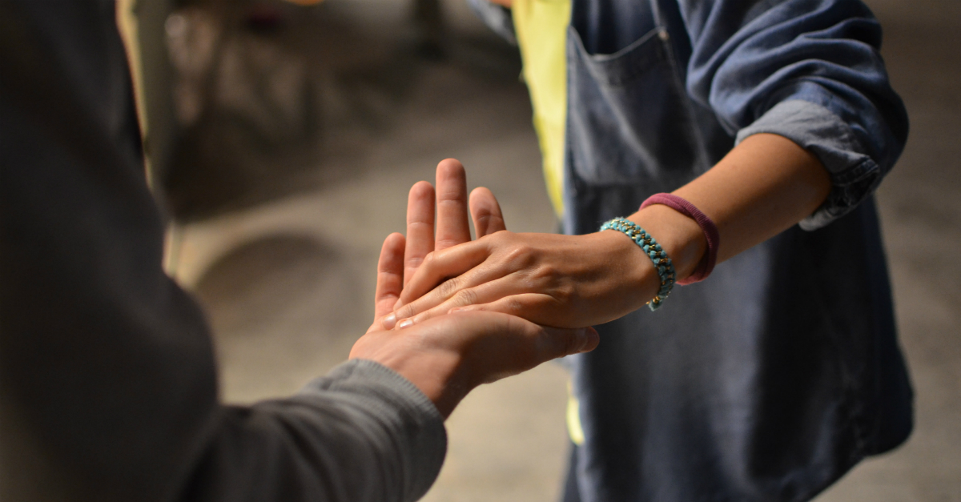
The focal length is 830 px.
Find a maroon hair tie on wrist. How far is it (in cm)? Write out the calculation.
Position in the image: (703, 226)
Edge pixels: (671, 194), (713, 269)
Span in the image = sqrt((713 - 671)**2 + (269 - 194)**2) = 86 px
Physical span ~ 5.6 cm
Distance from the camera = focal length * physical span / span in the image = 830 * 5.6 / 86 = 54.0 cm
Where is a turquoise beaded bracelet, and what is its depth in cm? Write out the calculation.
Position in the image: (650, 253)
Edge pixels: (624, 218), (669, 293)
Span in the image = sqrt((669 - 624)**2 + (293 - 218)**2) = 87 px
Physical span ~ 5.6 cm
Distance from the camera = focal length * physical span / span in the image = 830 * 5.6 / 87 = 53.4 cm
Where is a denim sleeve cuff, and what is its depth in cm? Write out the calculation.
Position in the image: (827, 150)
Edge pixels: (779, 104), (862, 200)
Span in the image = sqrt((862 - 779)**2 + (200 - 104)**2) = 127 px
Physical span ~ 8.0 cm
Distance from the camera = focal length * physical span / span in the image = 830 * 8.0 / 127 = 52.3 cm
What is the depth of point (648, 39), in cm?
60.7
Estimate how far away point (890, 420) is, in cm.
71.1
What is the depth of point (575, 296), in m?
0.512
